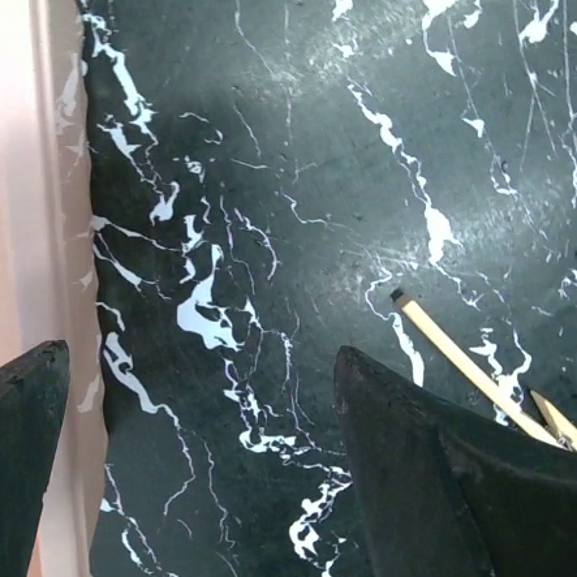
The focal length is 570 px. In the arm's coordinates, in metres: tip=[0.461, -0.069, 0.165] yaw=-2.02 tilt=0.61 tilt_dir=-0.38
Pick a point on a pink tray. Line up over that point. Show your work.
Pink tray: at (30, 164)
Where the gripper would land: (215, 246)
Error right in the image ≈ -0.040 m
Error up in the image ≈ 0.050 m
Image right, in the arm's axes = (cos(yaw), sin(yaw)) = (cos(-2.02), sin(-2.02)) = (-0.434, -0.901)
Image up, in the arm's axes = (-sin(yaw), cos(yaw)) = (0.901, -0.434)
Move = error right · image right + error up · image up = -0.040 · (-0.434, -0.901) + 0.050 · (0.901, -0.434) = (0.062, 0.014) m
New position = tip + move = (0.461, -0.069) + (0.062, 0.014) = (0.523, -0.055) m
Length of the move = √(0.062² + 0.014²) = 0.064 m
Lined up before the move (within 0.02 m)? 0.064 ≥ 0.02, so no
